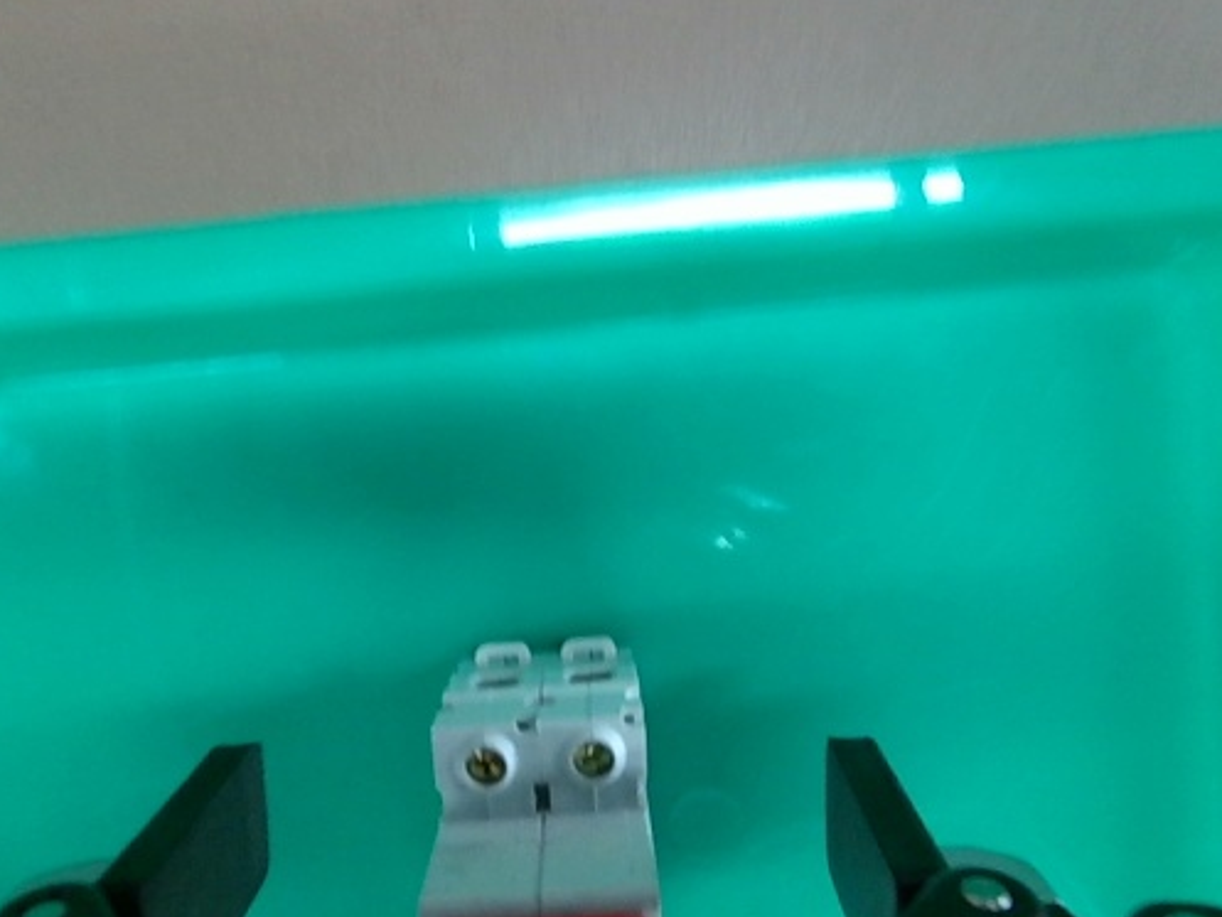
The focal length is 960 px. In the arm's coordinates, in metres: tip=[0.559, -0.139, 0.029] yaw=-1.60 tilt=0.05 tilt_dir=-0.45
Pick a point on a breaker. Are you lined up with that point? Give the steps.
Breaker: pixel (539, 905)
Spot straight below the gripper: (545, 758)
Error right in the picture: about 0.000 m
Error up in the picture: about -0.006 m
Picture right, in the arm's axes = (cos(yaw), sin(yaw)) = (cos(-1.60), sin(-1.60)) = (-0.029, -1.000)
Picture up, in the arm's axes = (-sin(yaw), cos(yaw)) = (1.000, -0.029)
Move = error right * picture right + error up * picture up = 0.000 * (-0.029, -1.000) + (-0.006) * (1.000, -0.029) = (-0.006, 0.000) m
Target = tip + move = (0.559, -0.139) + (-0.006, 0.000) = (0.553, -0.139) m
Length of the move = sqrt((-0.006)^2 + 0.000^2) = 0.006 m
Lined up (within 0.02 m)? 0.006 < 0.02, so yes
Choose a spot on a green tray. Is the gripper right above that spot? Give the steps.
Green tray: pixel (972, 458)
Spot straight below the gripper: (545, 758)
Error right in the picture: about 0.089 m
Error up in the picture: about 0.047 m
Picture right, in the arm's axes = (cos(yaw), sin(yaw)) = (cos(-1.60), sin(-1.60)) = (-0.029, -1.000)
Picture up, in the arm's axes = (-sin(yaw), cos(yaw)) = (1.000, -0.029)
Move = error right * picture right + error up * picture up = 0.089 * (-0.029, -1.000) + 0.047 * (1.000, -0.029) = (0.044, -0.090) m
Target = tip + move = (0.559, -0.139) + (0.044, -0.090) = (0.603, -0.229) m
Length of the move = sqrt(0.044^2 + (-0.090)^2) = 0.100 m
Lined up (within 0.02 m)? 0.100 >= 0.02, so no
